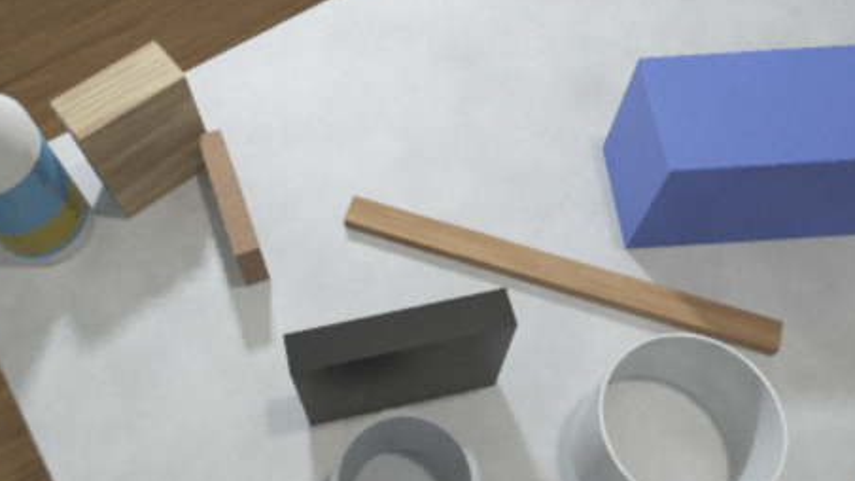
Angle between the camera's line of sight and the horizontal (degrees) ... 63
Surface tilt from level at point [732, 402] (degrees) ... 90
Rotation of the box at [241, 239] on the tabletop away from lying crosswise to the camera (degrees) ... 68
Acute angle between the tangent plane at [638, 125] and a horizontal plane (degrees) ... 90
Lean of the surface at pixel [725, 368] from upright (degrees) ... 0
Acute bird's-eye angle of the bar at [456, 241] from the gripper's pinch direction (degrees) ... 19
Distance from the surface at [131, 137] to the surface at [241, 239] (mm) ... 95
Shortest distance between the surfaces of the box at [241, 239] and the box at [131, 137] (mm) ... 4
